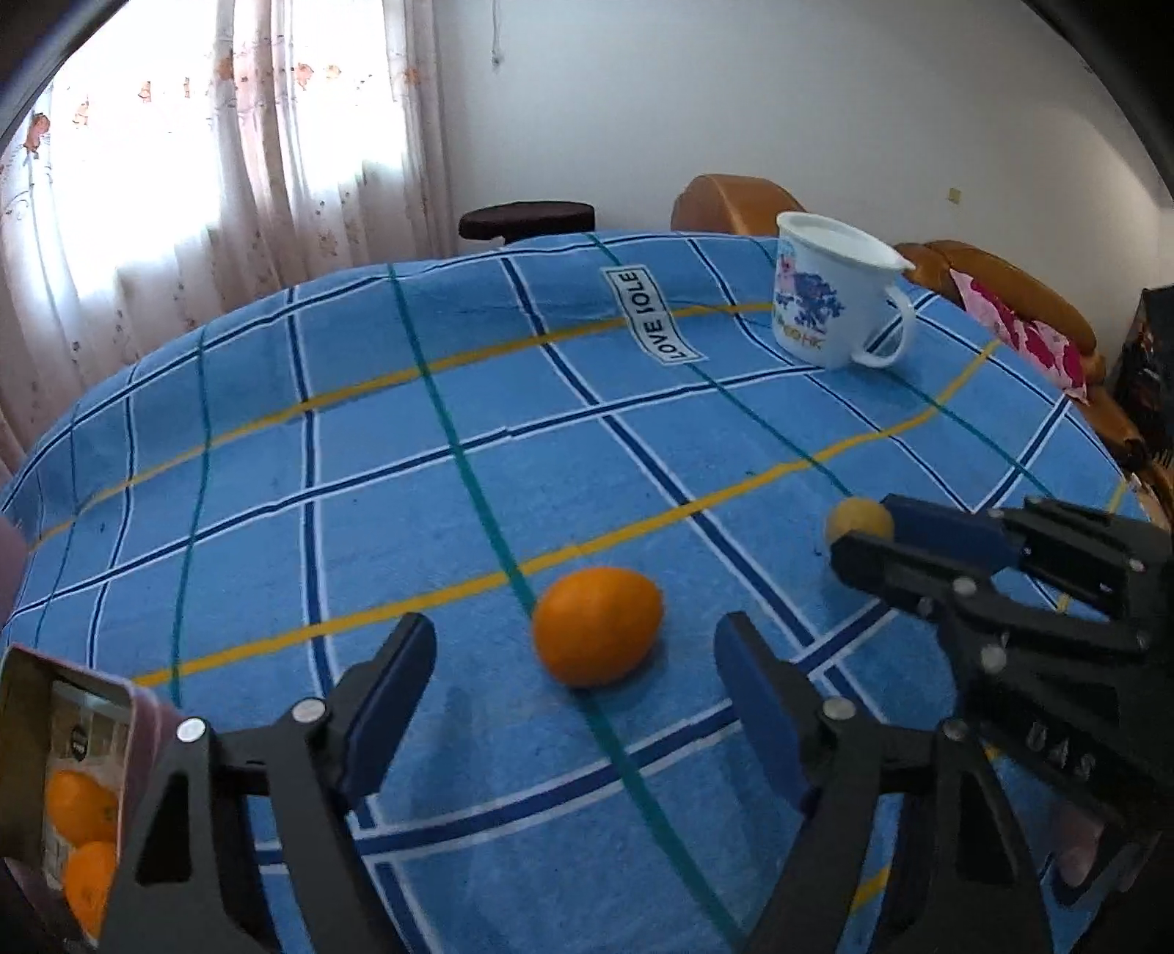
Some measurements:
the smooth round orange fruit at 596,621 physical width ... 3.8 cm
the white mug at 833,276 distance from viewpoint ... 22.4 cm
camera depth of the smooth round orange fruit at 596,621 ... 12.0 cm
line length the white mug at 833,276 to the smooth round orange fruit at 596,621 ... 26.0 cm
